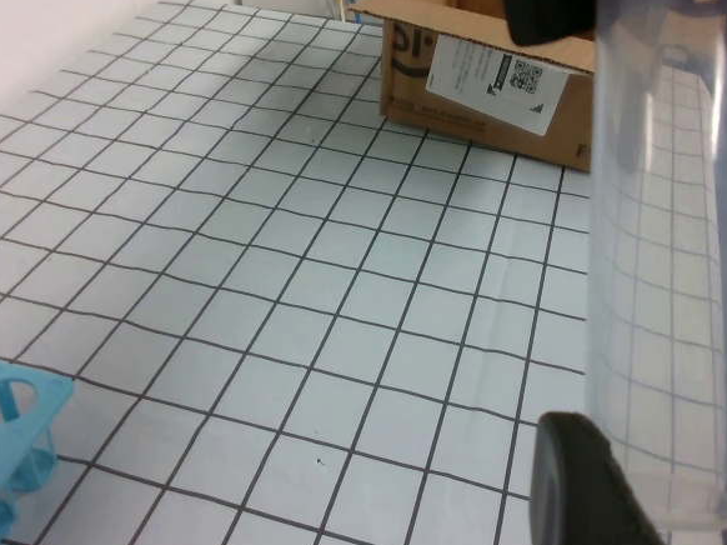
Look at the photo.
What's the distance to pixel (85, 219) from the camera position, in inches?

23.7

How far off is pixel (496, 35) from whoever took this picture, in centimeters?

59.5

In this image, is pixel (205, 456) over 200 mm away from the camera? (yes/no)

yes

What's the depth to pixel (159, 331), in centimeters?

49.4

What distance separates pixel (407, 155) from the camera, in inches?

27.9

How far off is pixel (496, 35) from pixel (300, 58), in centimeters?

36.1

